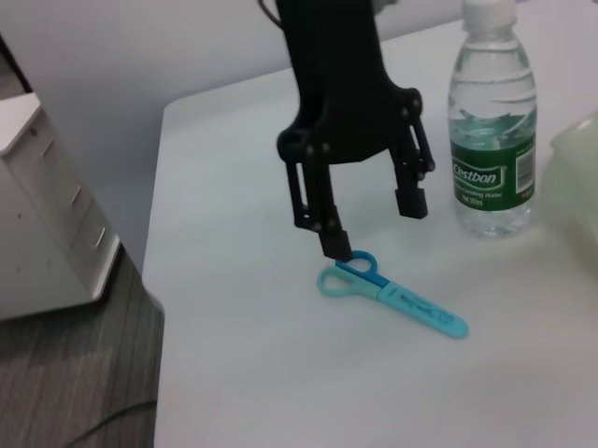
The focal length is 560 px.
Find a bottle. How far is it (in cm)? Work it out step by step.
Position in the image: (494, 131)
Edge pixels: (448, 118), (536, 118)
Size in pixels = 536 - 448 = 88 px
True size ≈ 5.8 cm
Distance = focal length * true size / size in pixels = 560 * 5.8 / 88 = 36.9 cm
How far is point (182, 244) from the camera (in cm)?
52.5
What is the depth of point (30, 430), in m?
1.372
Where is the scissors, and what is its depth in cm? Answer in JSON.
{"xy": [392, 290], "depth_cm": 41.2}
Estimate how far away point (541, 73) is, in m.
0.631
